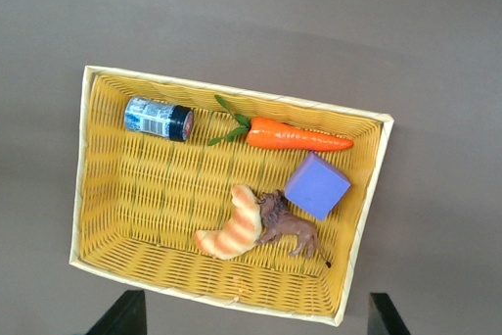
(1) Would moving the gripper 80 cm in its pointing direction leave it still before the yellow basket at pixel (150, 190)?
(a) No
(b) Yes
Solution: (a) No
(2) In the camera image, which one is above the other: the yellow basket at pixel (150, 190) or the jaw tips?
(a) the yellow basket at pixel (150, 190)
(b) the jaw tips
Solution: (a) the yellow basket at pixel (150, 190)
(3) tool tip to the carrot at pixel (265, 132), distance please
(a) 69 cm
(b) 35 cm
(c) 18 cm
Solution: (b) 35 cm
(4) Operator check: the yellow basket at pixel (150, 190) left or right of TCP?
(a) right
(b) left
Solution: (b) left
